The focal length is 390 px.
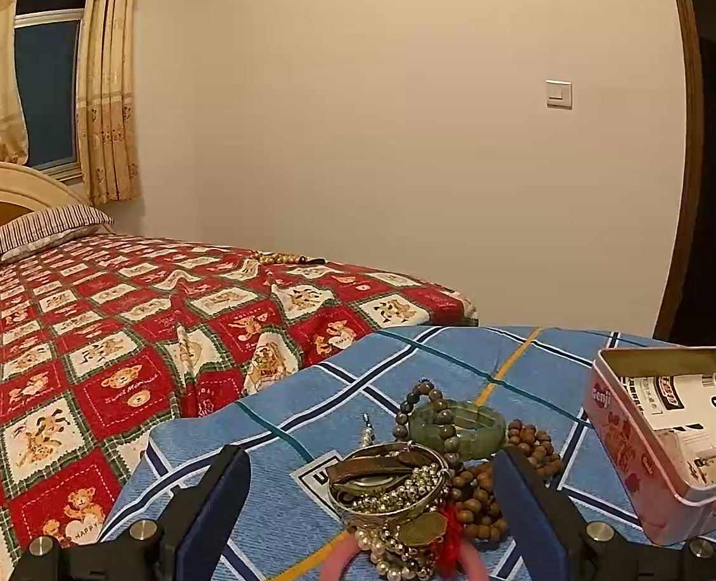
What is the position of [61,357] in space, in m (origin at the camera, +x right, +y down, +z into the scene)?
(-0.329, 0.059, 0.335)

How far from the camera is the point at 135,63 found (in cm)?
165.8

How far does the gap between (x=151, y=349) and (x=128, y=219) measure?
197.2 centimetres

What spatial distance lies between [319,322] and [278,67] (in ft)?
5.363

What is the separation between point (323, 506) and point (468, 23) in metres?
1.476

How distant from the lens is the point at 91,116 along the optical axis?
1.509 metres

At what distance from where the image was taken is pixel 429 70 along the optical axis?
4.094ft

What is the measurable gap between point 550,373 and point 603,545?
0.868 ft

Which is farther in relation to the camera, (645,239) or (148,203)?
(148,203)

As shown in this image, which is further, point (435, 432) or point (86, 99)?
point (86, 99)

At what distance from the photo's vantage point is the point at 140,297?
54.6 centimetres

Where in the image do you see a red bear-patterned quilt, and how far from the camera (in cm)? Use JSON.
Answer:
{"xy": [49, 368], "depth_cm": 31.3}

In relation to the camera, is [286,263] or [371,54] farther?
[371,54]

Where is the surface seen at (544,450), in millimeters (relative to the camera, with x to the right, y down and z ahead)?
(108, 90, 193)

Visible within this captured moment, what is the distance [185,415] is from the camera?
26.5 centimetres

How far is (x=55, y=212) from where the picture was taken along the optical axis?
4.277ft

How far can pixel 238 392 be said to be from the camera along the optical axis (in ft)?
1.001

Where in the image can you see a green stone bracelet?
[461, 425]

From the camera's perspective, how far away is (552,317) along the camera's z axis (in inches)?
49.64
